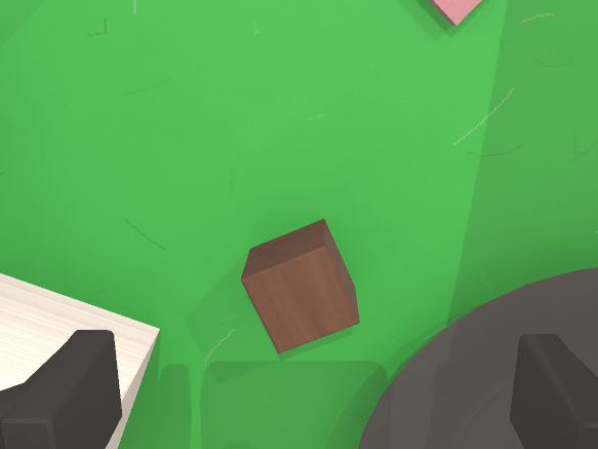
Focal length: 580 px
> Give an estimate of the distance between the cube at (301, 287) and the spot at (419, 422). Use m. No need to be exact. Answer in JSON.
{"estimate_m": 0.07}
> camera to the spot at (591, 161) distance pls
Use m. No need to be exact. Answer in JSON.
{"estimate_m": 0.18}
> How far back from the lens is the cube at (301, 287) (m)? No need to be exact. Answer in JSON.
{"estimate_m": 0.17}
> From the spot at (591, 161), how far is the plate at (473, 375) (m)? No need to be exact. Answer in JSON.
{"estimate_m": 0.08}
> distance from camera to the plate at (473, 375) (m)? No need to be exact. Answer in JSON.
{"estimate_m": 0.20}
